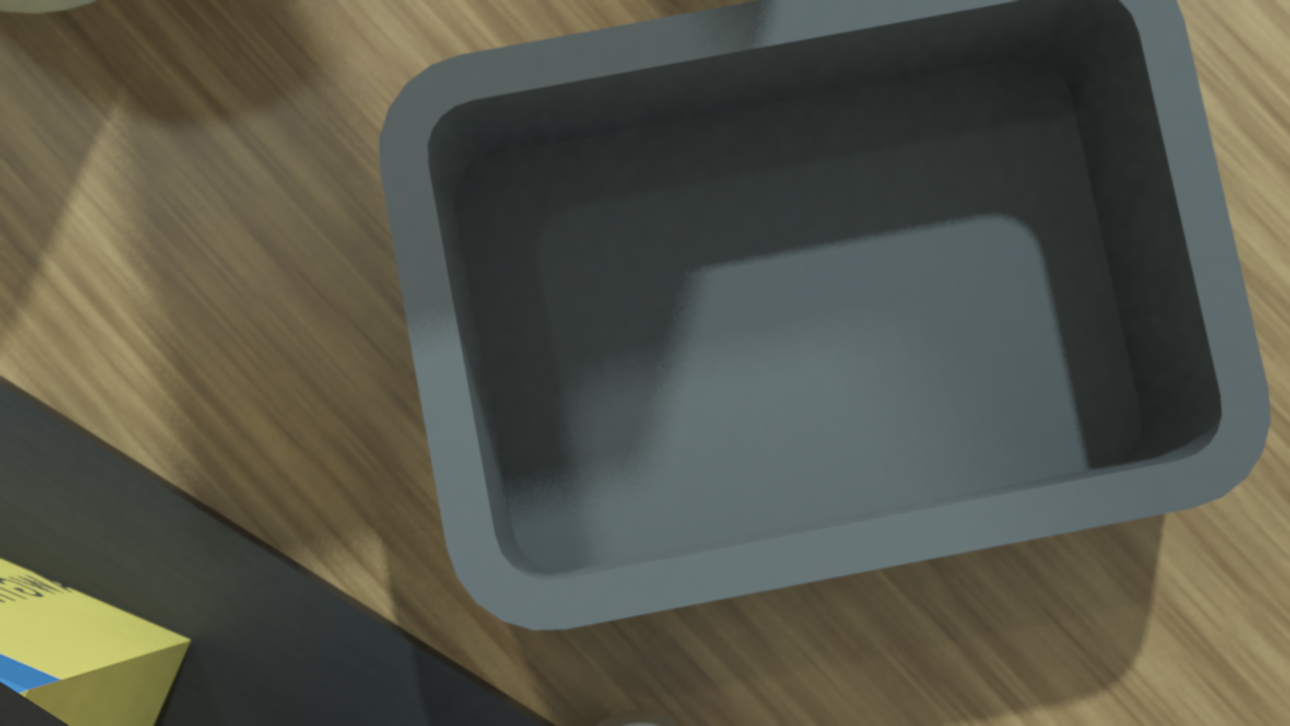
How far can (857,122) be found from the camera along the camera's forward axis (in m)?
0.260

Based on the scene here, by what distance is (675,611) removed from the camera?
255 mm

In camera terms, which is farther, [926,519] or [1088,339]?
[1088,339]

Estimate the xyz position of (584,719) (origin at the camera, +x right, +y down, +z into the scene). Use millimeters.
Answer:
(-10, 58, 253)

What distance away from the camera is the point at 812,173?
259 mm

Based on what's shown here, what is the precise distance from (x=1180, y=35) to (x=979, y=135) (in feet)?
0.137

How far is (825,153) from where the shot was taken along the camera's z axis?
0.851 feet

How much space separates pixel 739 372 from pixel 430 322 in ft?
0.192

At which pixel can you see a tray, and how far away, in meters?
(814,294), 0.257 meters

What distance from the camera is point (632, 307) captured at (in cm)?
25.7

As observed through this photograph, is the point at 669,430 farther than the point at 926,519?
Yes

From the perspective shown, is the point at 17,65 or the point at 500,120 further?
the point at 17,65

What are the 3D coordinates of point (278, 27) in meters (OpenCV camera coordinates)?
(-0.063, -0.057, 0.264)

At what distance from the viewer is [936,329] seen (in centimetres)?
25.7

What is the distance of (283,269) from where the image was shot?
0.260 metres

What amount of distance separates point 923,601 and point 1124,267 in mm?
64

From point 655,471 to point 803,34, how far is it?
75 mm

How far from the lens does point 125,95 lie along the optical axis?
26.2 cm
